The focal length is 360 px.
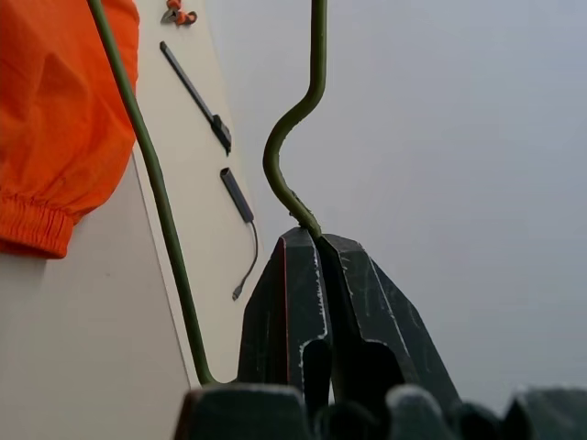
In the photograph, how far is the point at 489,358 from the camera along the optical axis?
647 millimetres

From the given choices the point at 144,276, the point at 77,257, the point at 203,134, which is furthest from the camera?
the point at 203,134

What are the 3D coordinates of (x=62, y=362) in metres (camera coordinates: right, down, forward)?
(-0.145, 0.095, 0.233)

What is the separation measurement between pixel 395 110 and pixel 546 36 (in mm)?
274

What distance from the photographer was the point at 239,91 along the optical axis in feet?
2.376

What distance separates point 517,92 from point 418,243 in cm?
31.5

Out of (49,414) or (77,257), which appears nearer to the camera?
(49,414)

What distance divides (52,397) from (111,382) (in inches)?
2.01

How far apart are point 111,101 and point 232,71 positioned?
1.552 ft

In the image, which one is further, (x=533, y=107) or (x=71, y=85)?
(x=533, y=107)

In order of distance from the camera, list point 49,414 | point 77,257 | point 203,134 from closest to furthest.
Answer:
point 49,414 → point 77,257 → point 203,134

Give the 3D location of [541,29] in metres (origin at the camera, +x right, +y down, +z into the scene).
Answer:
(0.439, -0.322, 0.621)

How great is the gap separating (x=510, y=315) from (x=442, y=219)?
0.682 ft

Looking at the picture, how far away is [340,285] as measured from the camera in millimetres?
69

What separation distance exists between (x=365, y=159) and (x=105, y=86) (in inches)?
19.20

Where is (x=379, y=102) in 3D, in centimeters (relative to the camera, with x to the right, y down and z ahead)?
(17.3, -21.4, 68.0)

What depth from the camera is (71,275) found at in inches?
10.14

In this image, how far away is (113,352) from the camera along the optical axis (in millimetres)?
276

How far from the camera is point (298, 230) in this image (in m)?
0.089

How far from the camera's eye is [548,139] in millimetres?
623

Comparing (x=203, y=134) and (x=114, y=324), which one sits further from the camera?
(x=203, y=134)

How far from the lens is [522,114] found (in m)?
0.630

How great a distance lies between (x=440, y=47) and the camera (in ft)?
2.153
